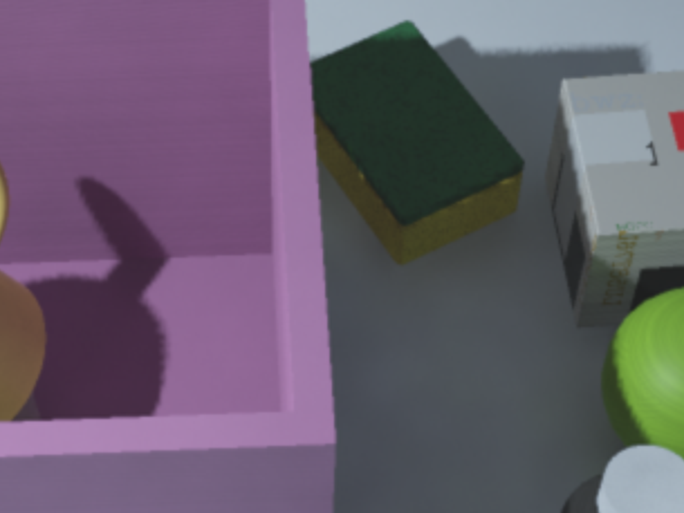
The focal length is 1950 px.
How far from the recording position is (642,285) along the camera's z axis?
77.8cm

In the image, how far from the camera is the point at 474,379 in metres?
0.783

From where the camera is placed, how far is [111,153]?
75.2 cm

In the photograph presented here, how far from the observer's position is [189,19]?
27.30 inches

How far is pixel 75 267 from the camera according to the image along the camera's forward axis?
80.7cm

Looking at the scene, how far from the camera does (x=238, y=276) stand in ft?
2.644

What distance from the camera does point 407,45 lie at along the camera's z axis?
839 mm

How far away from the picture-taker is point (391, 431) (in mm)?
768

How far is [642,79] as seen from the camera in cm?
79.0
